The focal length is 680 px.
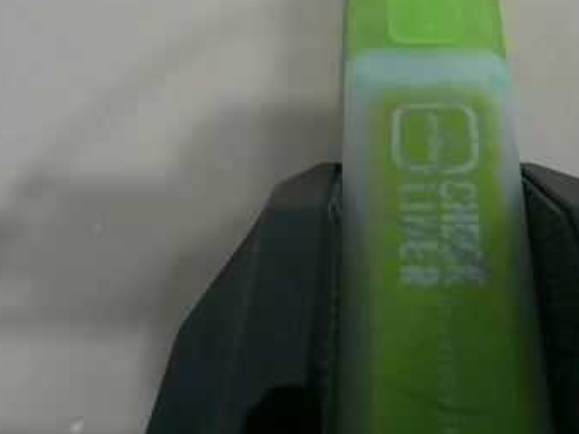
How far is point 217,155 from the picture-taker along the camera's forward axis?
0.373 ft

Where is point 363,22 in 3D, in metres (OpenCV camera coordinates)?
(0.011, -0.030, 0.102)

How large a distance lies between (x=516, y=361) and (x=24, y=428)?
0.069 m

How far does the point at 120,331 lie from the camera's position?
0.106 meters

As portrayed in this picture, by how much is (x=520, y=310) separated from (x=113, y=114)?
7.7 centimetres

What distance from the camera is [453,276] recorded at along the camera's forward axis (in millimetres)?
79

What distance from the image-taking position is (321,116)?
0.111 m

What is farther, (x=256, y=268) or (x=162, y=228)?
(x=162, y=228)

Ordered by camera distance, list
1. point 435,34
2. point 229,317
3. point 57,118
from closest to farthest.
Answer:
point 229,317 → point 435,34 → point 57,118

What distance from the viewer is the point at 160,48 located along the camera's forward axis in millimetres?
123

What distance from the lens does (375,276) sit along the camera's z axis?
0.266ft

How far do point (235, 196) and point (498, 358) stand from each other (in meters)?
0.051

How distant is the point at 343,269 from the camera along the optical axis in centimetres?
8.4

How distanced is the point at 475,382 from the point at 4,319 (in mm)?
72

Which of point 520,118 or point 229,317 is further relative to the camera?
point 520,118

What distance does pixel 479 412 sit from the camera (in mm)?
73

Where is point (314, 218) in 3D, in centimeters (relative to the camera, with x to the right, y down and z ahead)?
(0.3, 0.0, 7.6)

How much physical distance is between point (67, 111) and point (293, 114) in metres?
0.040

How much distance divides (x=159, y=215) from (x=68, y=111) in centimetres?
2.7

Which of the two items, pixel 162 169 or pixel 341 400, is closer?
pixel 341 400

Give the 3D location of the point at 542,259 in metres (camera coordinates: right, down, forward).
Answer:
(0.030, 0.005, 0.077)

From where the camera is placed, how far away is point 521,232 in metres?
0.081

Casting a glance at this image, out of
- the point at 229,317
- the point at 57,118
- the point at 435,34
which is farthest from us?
the point at 57,118
